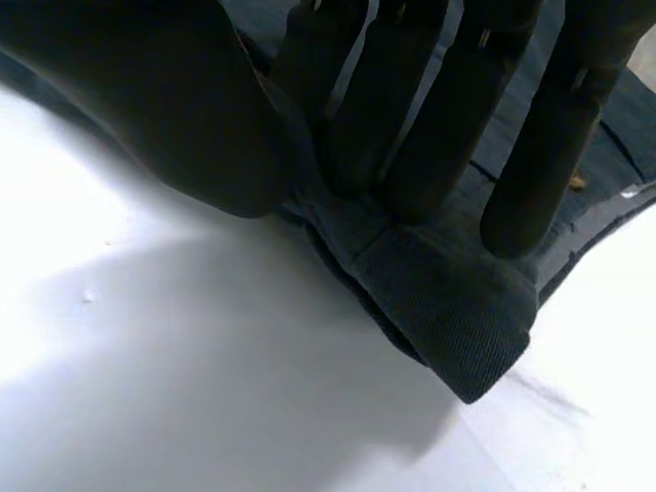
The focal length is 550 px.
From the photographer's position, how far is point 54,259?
142mm

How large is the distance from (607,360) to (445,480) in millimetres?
103

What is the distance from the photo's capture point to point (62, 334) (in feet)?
0.427

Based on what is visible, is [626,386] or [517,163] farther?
[626,386]

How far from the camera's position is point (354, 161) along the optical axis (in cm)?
12.5

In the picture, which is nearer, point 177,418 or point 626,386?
point 177,418

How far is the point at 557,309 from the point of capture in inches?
8.59

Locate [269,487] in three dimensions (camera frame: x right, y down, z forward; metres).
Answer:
(-0.013, 0.055, 0.125)

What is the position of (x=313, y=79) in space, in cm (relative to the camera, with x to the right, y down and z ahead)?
(-0.3, -4.0, 12.9)

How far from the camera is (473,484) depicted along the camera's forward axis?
0.146 metres

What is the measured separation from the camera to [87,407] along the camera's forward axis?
122 mm

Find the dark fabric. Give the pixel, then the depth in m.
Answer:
(458, 302), 0.139 m

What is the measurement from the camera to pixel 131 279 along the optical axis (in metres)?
0.147

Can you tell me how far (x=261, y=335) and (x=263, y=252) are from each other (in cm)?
2.9

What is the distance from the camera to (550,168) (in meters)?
0.121

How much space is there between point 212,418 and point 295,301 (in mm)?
43

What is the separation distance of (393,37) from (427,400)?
0.100 m
